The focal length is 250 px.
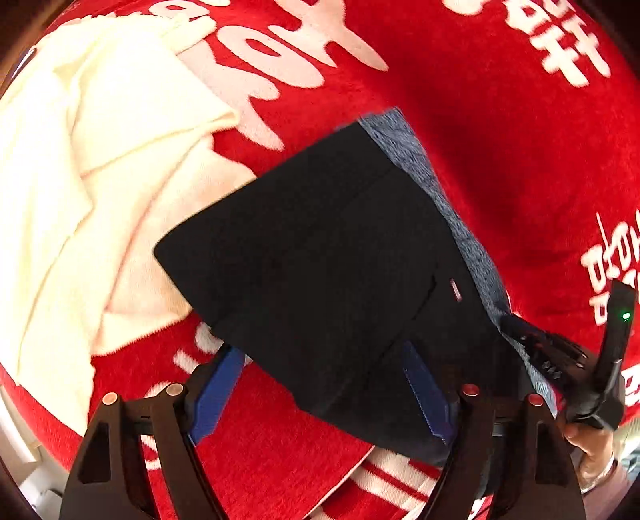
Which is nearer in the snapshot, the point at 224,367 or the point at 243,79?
the point at 224,367

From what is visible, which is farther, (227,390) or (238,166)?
(238,166)

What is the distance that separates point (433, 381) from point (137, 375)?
0.143 metres

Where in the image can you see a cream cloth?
[79,180]

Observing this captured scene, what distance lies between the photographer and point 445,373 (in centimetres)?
7.9

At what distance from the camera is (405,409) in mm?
134

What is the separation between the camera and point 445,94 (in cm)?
18.4

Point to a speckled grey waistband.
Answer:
[440, 192]

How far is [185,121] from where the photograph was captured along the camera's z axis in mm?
116

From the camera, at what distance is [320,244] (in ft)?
0.417

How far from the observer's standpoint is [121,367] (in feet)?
0.306

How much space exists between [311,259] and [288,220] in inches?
0.92

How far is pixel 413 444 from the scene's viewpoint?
13.0cm

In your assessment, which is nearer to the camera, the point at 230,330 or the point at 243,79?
the point at 230,330

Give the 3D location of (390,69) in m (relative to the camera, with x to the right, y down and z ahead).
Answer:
(0.074, -0.220, 0.192)

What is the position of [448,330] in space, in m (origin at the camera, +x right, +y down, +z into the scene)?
(0.099, 0.046, 0.171)

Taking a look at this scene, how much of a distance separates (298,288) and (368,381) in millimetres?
66

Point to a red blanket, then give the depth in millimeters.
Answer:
(500, 120), 164 millimeters

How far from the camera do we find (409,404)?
136 mm

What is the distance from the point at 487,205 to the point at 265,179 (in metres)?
0.254
